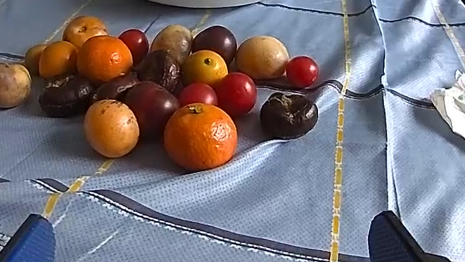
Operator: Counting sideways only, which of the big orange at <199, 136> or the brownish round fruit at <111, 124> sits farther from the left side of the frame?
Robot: The big orange
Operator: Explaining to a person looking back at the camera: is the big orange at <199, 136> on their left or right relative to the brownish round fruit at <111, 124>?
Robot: Left
